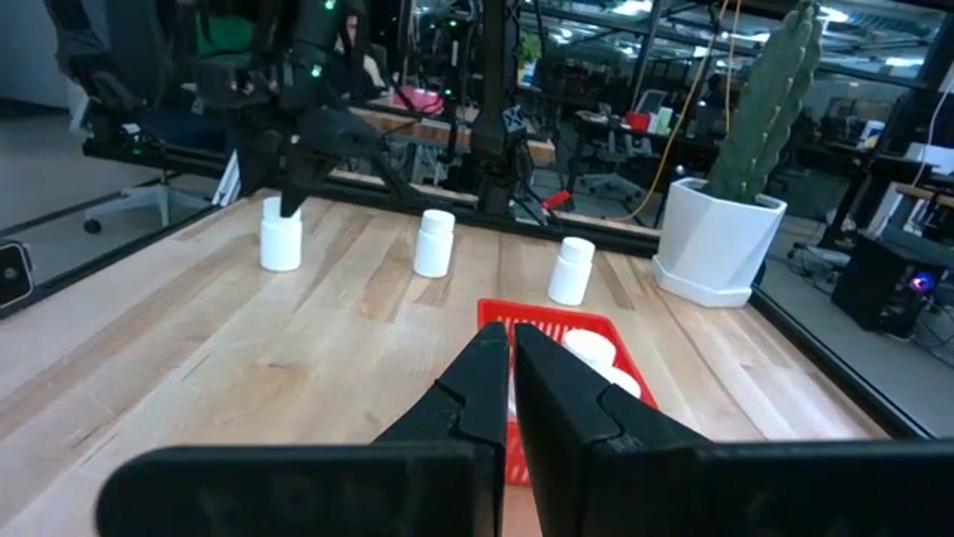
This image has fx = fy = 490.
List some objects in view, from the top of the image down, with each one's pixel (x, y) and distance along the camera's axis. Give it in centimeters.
1. green cactus: [781, 75], 55.0 cm
2. office chair: [610, 152], 365.9 cm
3. white plastic bottle: [280, 237], 49.5 cm
4. white plastic bottle: [434, 243], 54.6 cm
5. white plant pot: [711, 251], 59.7 cm
6. white plastic bottle: [568, 282], 54.6 cm
7. white plastic bottle: [594, 349], 30.5 cm

